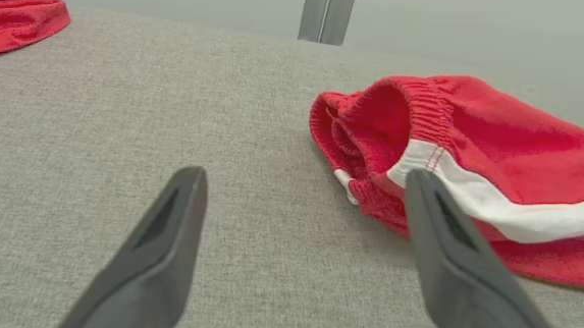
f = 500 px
(1) Could you tell me how far apart the spot at (298, 139) and the spot at (83, 221) really are? (Unit: mm) Tell me briefly.
Solution: Estimated: 133 mm.
(2) hey which is further back, the spot at (367, 321) or the spot at (258, 95)
Answer in a sentence.
Solution: My answer is the spot at (258, 95).
(3) Based on this photo, what's the distance between the spot at (277, 138) and the spot at (367, 321)? (Unit: mm) Tell me briefly.
Solution: Roughly 128 mm.
(4) For this image, is the camera closer to the spot at (277, 138) or not, when compared with the spot at (83, 221)? Yes or no?
Solution: no
(5) What is the distance between the camera and the spot at (298, 139)? (Unit: mm) Tell me briefly.
Solution: Close to 304 mm.
(6) what depth is the spot at (149, 88) at
(Unit: mm) Tell me briefly.
Solution: Roughly 320 mm from the viewpoint.
(7) Please report the distance between the lens and the spot at (76, 22). (Unit: mm) Tell me briefly.
Solution: Roughly 397 mm.
(8) If you measured straight from the spot at (258, 95) to the spot at (76, 22) with a ruler, what would you get? (Unit: mm) Answer in a sentence.
Solution: My estimate is 175 mm.
